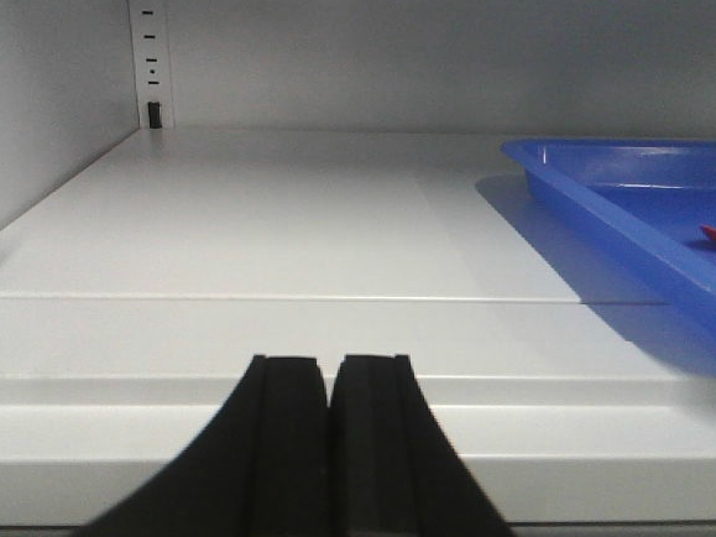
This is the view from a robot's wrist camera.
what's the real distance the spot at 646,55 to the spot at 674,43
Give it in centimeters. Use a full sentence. The segment joining the spot at 646,55 and the spot at 674,43 has a length of 2.7 cm.
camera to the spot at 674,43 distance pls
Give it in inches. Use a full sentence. The z-distance from the camera to the spot at 674,43 is 22.5 in.
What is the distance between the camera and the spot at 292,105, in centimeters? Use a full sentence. In this image, the depth of the spot at 292,105 is roughly 56.1 cm.
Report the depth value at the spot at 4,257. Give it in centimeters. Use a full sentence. The spot at 4,257 has a depth from the camera of 26.0 cm.
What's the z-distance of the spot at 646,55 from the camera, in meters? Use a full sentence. Measured from the camera, the spot at 646,55 is 0.573 m away.
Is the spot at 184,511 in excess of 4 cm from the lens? Yes.
